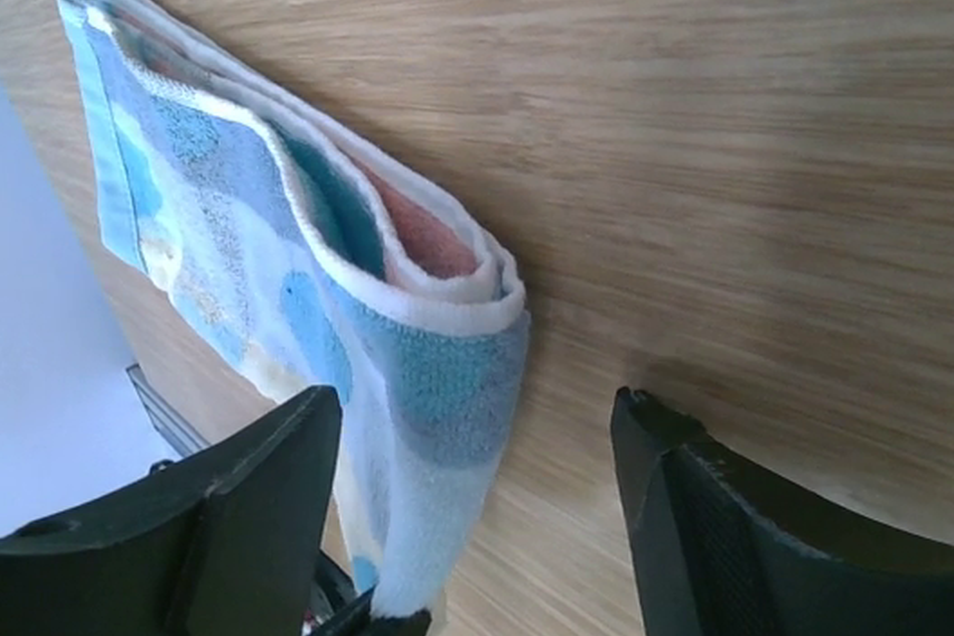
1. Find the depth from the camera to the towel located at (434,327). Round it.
5 inches
